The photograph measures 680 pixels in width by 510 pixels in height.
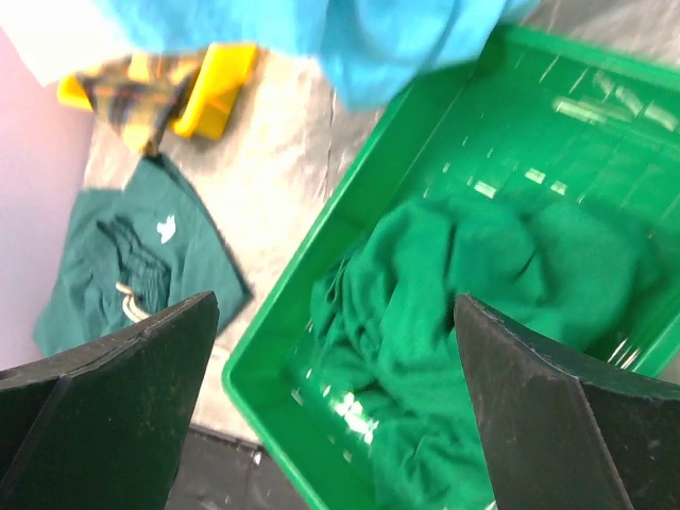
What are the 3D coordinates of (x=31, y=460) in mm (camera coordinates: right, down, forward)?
(-50, 33, 65)

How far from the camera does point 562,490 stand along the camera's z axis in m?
0.076

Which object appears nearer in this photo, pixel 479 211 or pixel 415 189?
pixel 479 211

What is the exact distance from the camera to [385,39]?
28.6 cm

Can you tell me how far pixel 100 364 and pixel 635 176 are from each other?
0.329 m

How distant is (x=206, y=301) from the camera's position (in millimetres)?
140

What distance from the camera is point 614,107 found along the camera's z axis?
28.4 centimetres

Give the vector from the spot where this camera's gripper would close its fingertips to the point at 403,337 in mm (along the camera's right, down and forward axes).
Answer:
(38, 31, 96)

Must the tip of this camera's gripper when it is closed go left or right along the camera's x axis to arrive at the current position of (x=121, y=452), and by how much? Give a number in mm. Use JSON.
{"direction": "left", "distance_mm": 44}

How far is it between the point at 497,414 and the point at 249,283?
0.383 meters

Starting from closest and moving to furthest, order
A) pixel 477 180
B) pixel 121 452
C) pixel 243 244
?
pixel 121 452 → pixel 477 180 → pixel 243 244

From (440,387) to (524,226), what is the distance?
0.112 m

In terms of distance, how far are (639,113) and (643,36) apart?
0.076m

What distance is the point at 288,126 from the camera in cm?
47.3

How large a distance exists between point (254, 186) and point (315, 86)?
0.131 meters

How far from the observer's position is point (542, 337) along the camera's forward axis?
4.00 inches

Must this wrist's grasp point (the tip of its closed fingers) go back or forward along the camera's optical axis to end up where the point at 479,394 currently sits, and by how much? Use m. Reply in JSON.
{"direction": "back", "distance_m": 0.026}

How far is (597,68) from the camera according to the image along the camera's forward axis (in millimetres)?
263

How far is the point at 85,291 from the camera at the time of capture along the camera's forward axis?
0.559 m

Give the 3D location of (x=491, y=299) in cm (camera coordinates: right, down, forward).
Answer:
(8.4, 2.7, 24.5)

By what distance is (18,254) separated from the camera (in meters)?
0.662

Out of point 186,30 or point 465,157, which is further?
point 465,157

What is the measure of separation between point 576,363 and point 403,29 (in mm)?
266

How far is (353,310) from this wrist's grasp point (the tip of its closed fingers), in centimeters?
16.7

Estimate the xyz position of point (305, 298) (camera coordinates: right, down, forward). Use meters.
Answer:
(-0.039, 0.041, 0.378)

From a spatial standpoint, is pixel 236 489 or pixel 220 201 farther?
pixel 220 201

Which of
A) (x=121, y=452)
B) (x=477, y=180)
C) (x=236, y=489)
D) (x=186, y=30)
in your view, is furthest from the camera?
(x=236, y=489)
